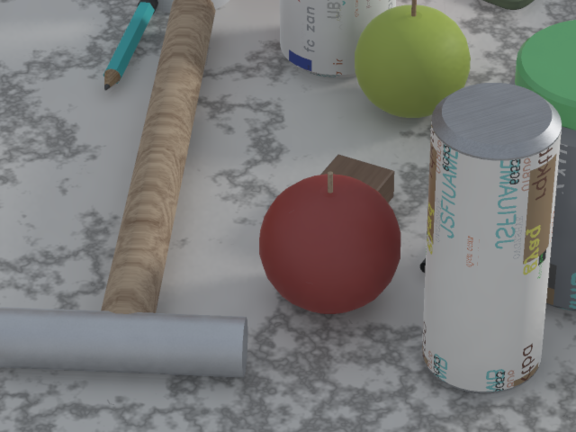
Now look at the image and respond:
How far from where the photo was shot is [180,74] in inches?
40.80

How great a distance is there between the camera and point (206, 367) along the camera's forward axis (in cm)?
87.4

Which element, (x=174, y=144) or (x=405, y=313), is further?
(x=174, y=144)

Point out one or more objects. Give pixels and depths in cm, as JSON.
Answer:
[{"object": "pencil", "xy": [129, 42], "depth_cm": 109.0}, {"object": "can", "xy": [489, 235], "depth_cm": 81.7}]

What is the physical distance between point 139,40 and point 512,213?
0.351m

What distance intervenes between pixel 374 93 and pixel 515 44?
117 millimetres

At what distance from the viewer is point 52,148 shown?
40.46 inches

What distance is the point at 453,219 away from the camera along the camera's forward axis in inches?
32.30

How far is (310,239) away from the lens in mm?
882

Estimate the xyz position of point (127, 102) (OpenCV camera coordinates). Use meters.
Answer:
(-0.086, -0.061, 1.061)

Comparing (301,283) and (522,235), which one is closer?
(522,235)

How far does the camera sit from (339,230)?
2.894 feet

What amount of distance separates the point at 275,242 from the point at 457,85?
0.180 metres

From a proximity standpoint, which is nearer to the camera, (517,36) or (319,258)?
(319,258)

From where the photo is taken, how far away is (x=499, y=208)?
2.653 ft

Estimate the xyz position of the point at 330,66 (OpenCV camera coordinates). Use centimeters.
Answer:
(2.3, -8.0, 106.6)

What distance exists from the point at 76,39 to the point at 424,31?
21.2 cm

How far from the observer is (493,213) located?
810mm
